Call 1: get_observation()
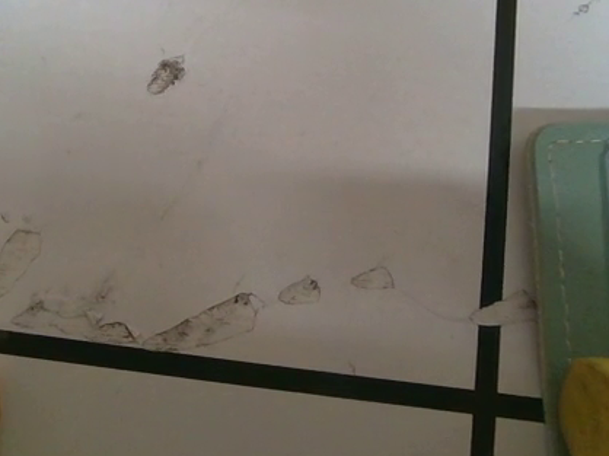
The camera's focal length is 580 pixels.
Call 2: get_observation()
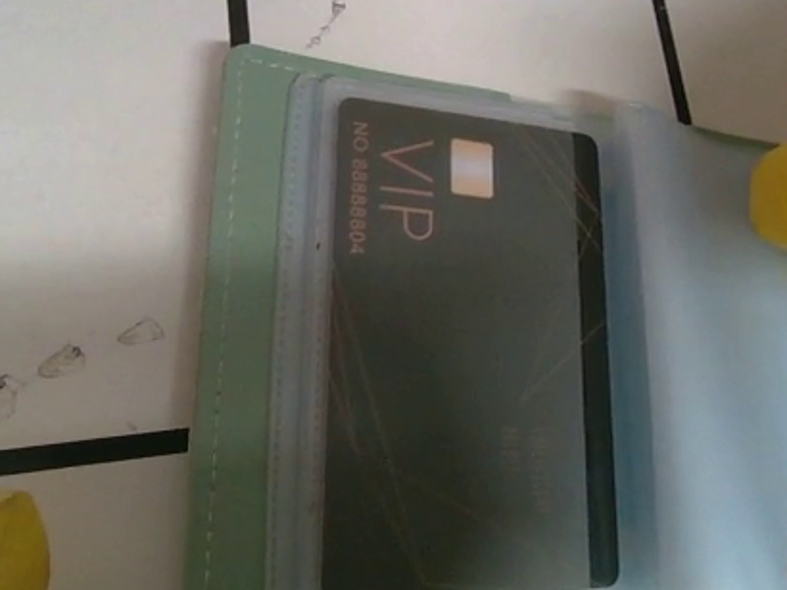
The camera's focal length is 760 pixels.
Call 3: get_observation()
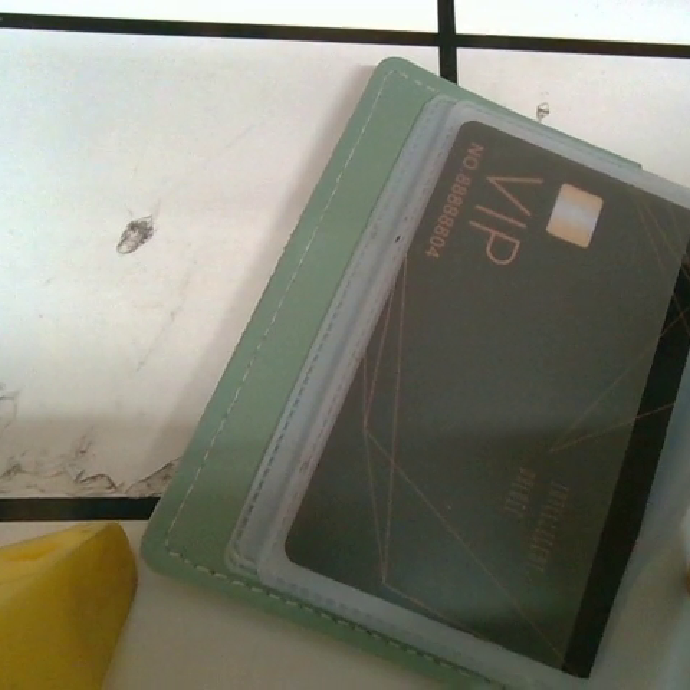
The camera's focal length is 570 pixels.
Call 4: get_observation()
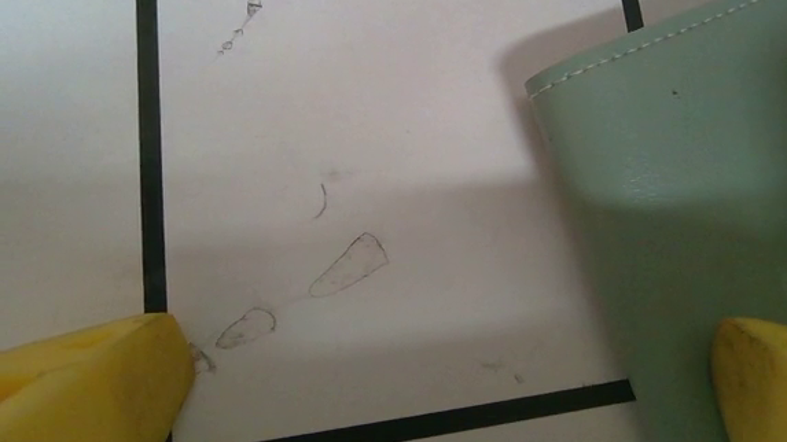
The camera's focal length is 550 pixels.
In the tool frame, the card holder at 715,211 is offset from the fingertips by 4.8 centimeters to the right, 1.9 centimeters up and 1.3 centimeters forward.
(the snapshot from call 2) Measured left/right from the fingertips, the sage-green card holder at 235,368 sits 3.1 centimeters to the left.
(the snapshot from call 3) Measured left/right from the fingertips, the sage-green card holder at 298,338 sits 2.0 centimeters to the left.
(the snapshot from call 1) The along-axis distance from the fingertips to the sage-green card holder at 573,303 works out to 1.1 centimeters.
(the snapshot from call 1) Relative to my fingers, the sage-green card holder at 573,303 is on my right.
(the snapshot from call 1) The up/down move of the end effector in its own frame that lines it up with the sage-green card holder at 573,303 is 0.8 centimeters up.
